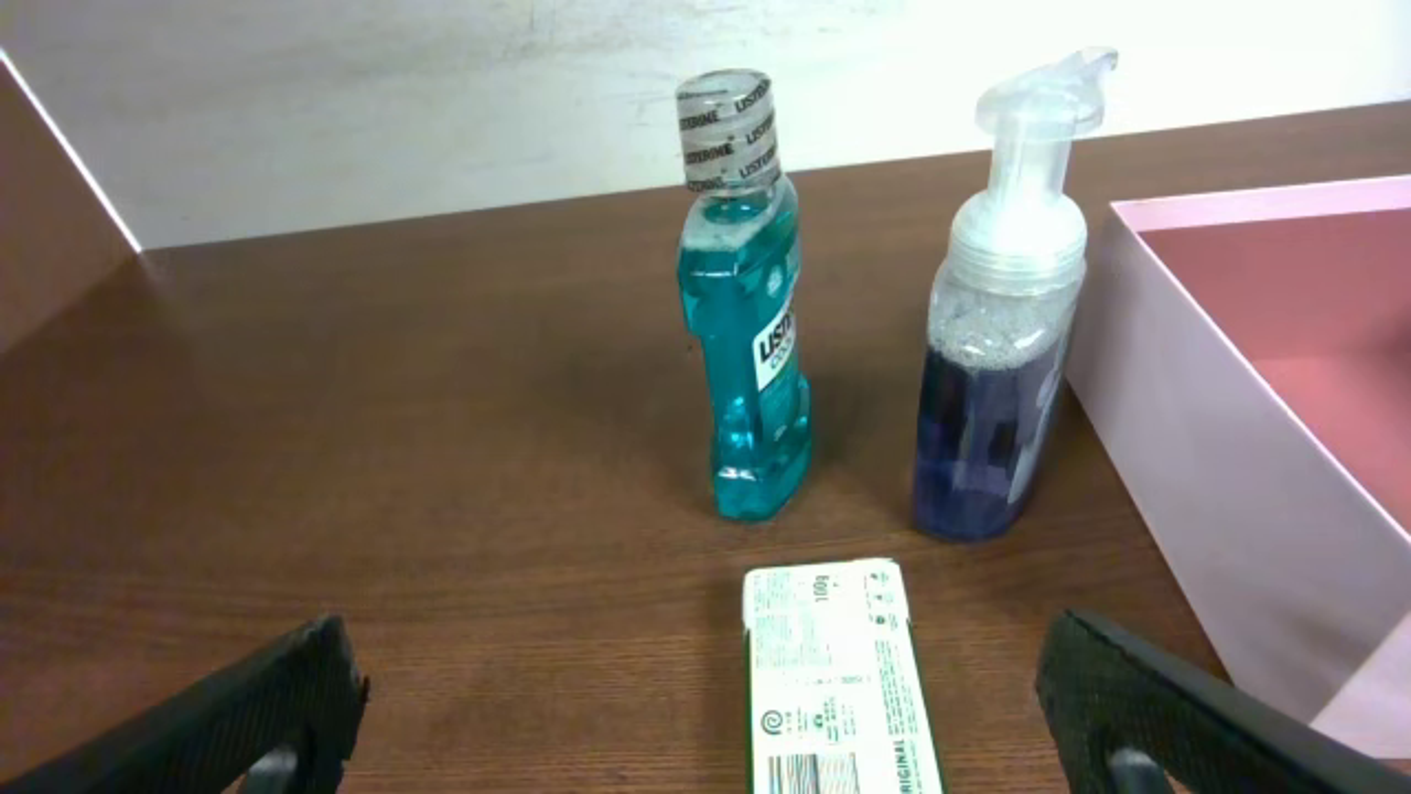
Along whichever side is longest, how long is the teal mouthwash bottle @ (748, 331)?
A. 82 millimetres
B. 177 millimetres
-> B
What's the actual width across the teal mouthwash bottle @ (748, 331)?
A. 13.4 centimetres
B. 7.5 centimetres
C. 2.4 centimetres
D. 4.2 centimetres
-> D
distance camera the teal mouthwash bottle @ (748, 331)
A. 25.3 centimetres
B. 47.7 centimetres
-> A
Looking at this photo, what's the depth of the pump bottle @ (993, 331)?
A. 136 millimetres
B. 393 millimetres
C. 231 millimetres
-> C
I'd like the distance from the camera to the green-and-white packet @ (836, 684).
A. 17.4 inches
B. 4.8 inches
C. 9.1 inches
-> C
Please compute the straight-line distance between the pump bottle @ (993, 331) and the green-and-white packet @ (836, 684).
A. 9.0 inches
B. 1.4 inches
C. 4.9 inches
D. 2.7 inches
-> C
